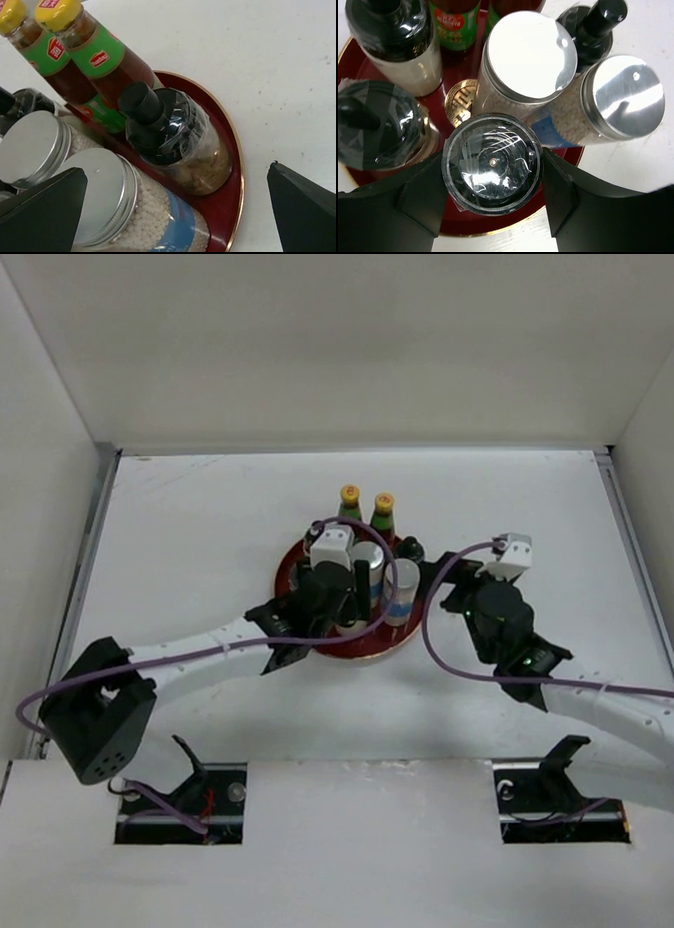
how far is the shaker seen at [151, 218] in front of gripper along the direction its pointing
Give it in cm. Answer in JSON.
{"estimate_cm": 0.7}

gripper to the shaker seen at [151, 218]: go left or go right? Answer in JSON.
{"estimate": "left"}

